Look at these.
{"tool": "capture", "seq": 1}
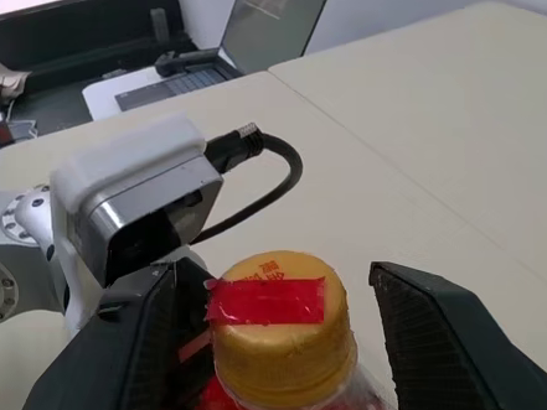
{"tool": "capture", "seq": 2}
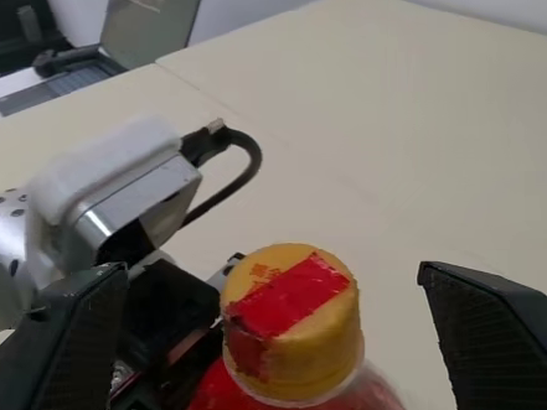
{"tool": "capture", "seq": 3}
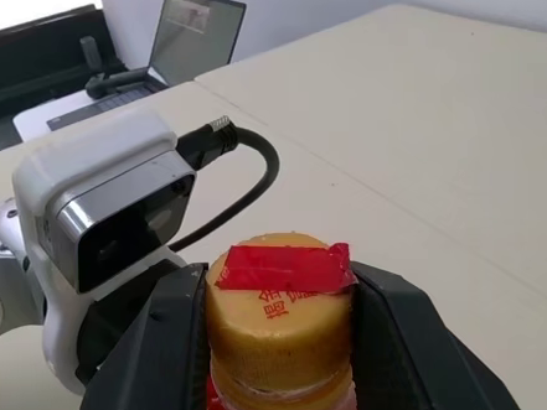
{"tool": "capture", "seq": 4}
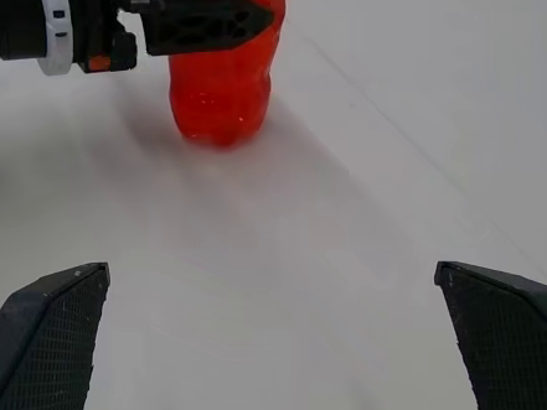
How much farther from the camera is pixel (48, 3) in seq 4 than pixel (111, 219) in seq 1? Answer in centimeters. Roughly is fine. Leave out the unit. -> 9
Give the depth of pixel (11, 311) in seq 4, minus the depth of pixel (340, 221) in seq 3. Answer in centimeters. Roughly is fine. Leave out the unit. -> -35
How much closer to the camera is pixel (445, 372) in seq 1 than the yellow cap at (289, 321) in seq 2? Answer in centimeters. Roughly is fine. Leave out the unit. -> 2
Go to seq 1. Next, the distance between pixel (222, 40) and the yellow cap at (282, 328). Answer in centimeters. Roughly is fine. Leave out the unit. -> 101
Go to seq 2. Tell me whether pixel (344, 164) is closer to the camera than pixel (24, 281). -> no
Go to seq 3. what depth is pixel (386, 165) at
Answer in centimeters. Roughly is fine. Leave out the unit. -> 48
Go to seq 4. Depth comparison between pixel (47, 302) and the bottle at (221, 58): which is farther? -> bottle at (221, 58)
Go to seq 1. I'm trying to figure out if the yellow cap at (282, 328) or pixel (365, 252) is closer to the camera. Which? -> yellow cap at (282, 328)
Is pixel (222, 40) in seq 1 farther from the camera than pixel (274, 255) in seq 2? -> yes
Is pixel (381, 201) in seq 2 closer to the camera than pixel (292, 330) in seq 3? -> no
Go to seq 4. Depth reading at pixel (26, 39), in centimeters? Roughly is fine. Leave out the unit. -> 22
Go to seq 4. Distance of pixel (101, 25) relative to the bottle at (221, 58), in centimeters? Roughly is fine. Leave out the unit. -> 7
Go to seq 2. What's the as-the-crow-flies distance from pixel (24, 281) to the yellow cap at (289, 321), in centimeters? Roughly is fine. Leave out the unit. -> 13
